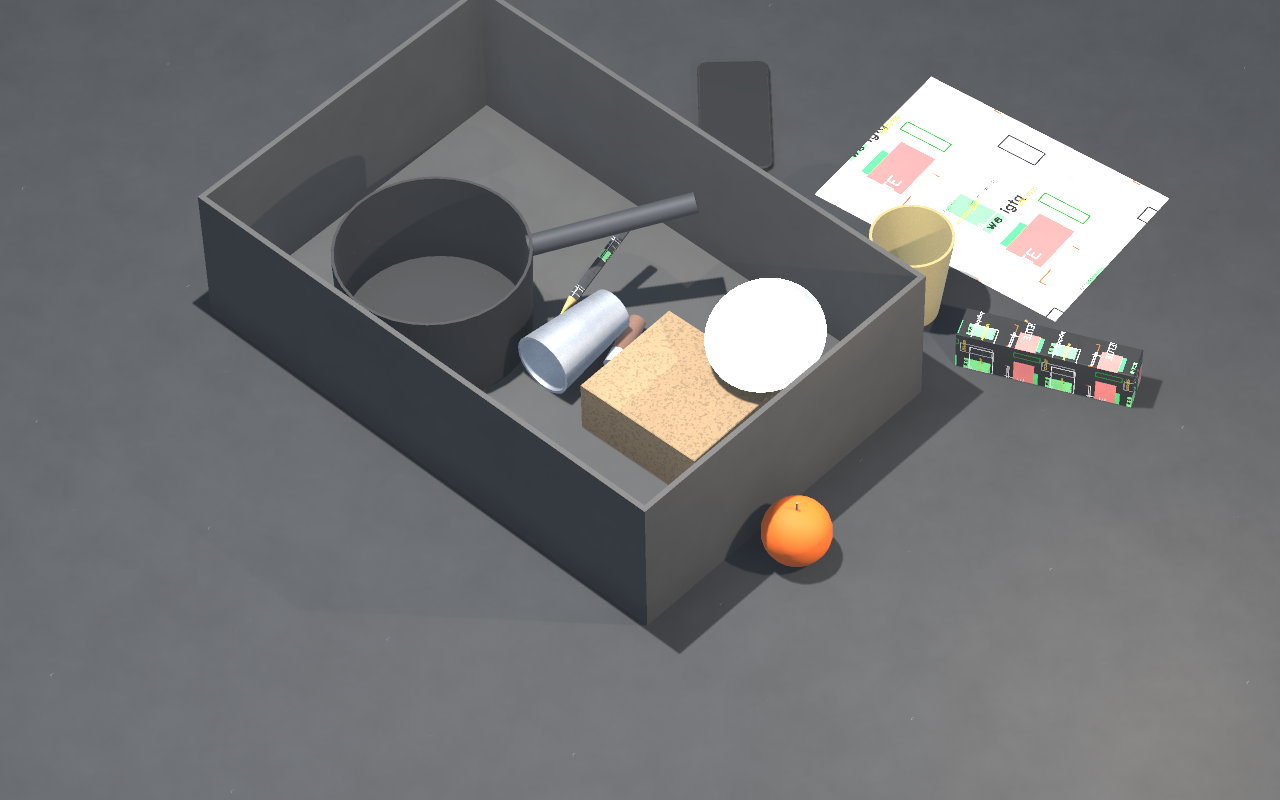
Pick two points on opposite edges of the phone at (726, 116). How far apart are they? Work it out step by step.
Actual size ≈ 7.4 cm
Opposite edges: (699, 118), (770, 115)
Size in the image = √((770 - 699)² + (118 - 115)²) = 71 px
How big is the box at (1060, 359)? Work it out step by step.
Actual size ≈ 18.7 cm
Opposite edges: (956, 335), (1140, 379)
Size in the image = √((1140 - 956)² + (379 - 335)²) = 189 px
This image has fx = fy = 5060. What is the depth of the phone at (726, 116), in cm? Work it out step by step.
Distance = focal length · actual size / size in the image = 5060 · 7.4 / 71 = 527.4 cm
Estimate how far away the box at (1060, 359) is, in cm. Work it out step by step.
Distance = focal length · actual size / size in the image = 5060 · 18.7 / 189 = 500.6 cm
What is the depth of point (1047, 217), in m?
5.180
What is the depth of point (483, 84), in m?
5.267
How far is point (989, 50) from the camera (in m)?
5.339
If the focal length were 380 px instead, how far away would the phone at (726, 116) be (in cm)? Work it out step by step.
Distance = focal length · actual size / size in the image = 380 · 7.4 / 71 = 39.6 cm
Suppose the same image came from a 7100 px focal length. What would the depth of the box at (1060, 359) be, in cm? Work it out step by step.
Distance = focal length · actual size / size in the image = 7100 · 18.7 / 189 = 702.5 cm
